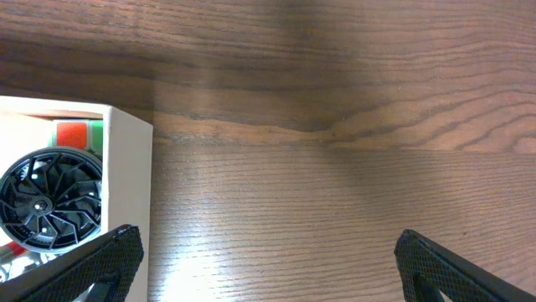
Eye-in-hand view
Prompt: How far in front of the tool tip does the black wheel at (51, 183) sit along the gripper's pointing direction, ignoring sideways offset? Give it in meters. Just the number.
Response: 0.039

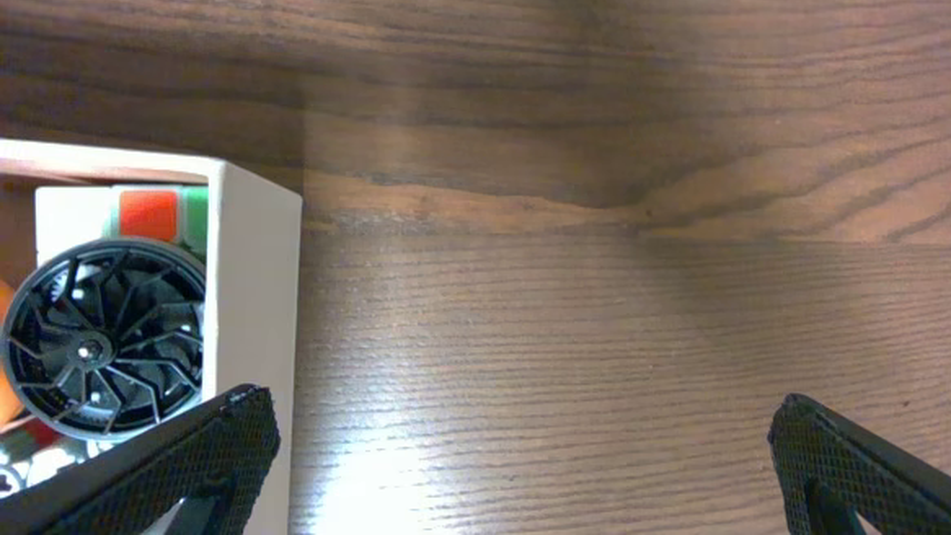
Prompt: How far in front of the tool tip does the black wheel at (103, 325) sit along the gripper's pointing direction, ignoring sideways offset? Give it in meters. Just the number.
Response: 0.038

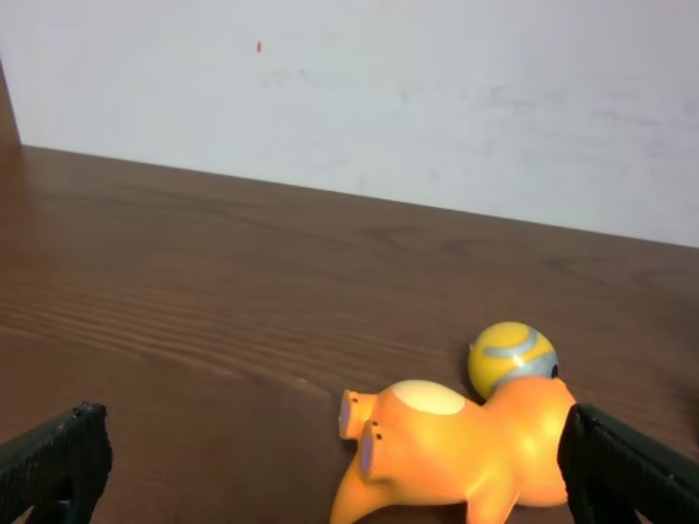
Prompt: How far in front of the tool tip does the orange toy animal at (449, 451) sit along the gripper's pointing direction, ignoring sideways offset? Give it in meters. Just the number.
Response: 0.088

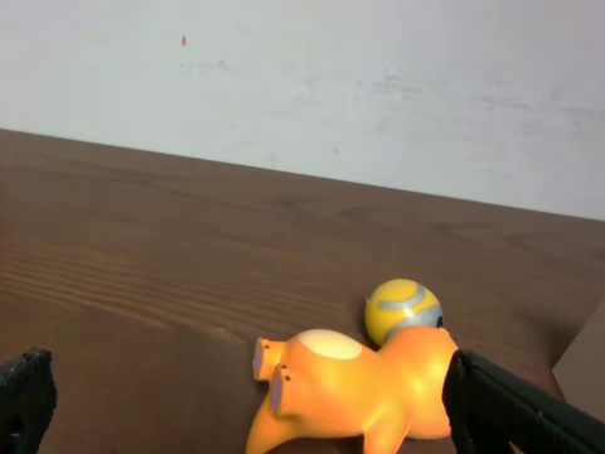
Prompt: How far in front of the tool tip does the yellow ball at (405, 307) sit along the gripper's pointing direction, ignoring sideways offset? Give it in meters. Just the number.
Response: 0.173

